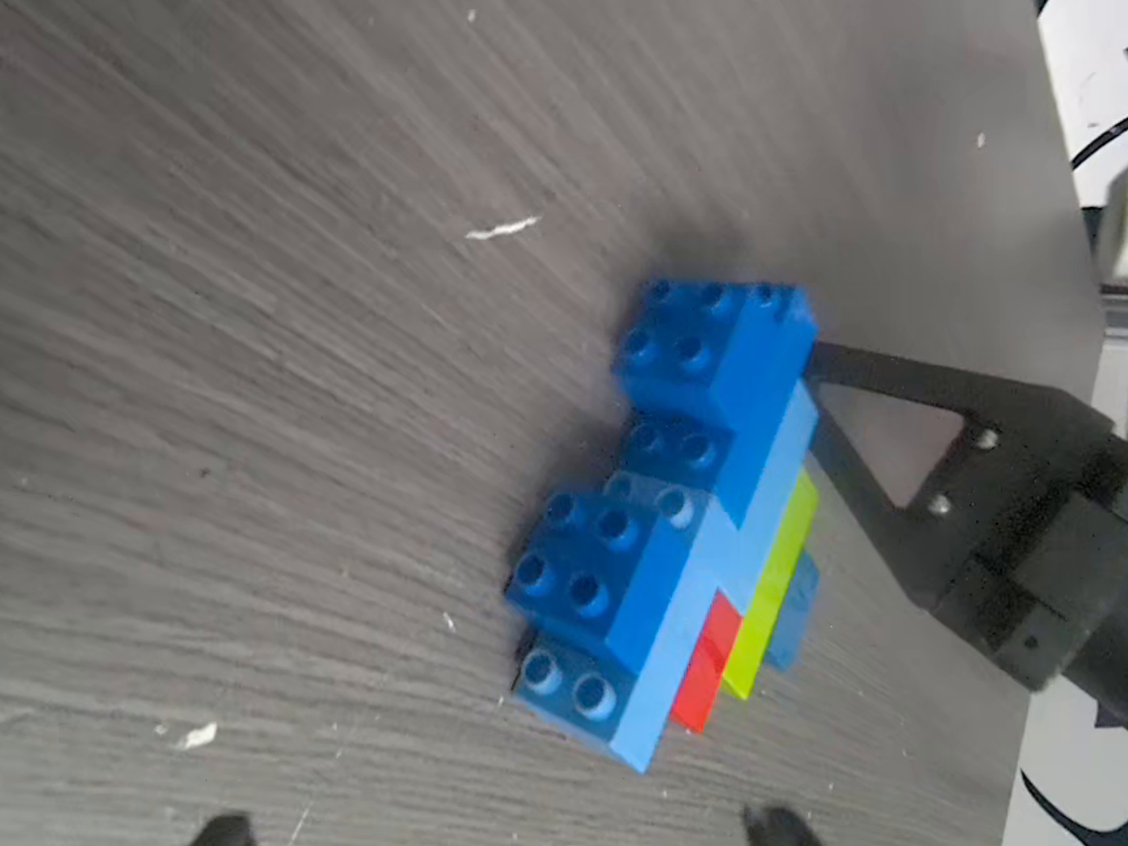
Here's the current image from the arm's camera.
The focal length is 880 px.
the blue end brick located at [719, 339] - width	4.7 cm
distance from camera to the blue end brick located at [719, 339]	22.7 cm
